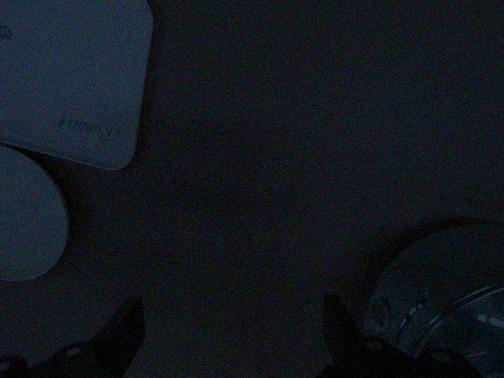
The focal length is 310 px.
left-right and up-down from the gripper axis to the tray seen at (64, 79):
Left: 0.234 meters, up: 0.177 meters.
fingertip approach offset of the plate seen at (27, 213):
0.280 meters.
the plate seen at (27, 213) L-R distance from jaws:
Left: 0.316 meters.
